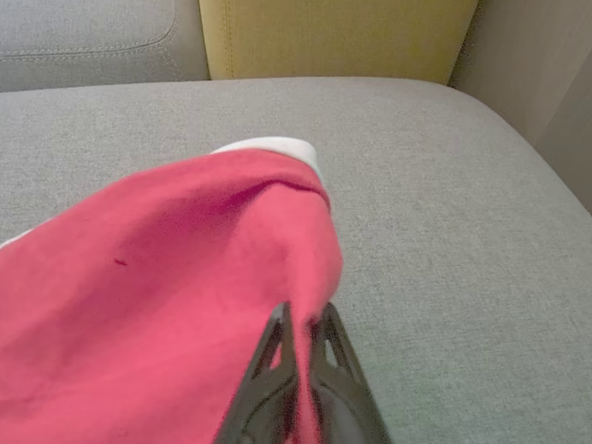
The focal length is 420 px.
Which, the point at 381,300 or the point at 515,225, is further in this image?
the point at 515,225

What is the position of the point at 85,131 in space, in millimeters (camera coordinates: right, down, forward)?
(-153, -65, 316)

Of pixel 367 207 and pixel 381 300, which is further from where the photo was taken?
pixel 367 207

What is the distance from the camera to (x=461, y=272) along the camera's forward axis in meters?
0.276

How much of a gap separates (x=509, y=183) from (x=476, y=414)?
205 millimetres

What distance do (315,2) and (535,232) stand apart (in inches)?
12.28

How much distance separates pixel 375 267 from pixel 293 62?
310 millimetres

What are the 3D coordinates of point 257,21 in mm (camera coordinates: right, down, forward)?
(-41, -209, 473)

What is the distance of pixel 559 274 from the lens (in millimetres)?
286

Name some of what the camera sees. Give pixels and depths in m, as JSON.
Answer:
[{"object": "grey fabric sofa seat", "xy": [518, 276], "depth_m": 0.280}]

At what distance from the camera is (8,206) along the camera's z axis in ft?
0.928

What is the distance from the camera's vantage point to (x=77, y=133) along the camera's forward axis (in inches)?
12.43

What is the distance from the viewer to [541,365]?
232 millimetres

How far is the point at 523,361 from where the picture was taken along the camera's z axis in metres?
0.232

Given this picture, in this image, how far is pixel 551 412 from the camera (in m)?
0.211

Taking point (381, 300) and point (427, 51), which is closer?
point (381, 300)

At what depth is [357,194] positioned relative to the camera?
12.77 inches

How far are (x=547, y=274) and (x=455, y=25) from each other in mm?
321
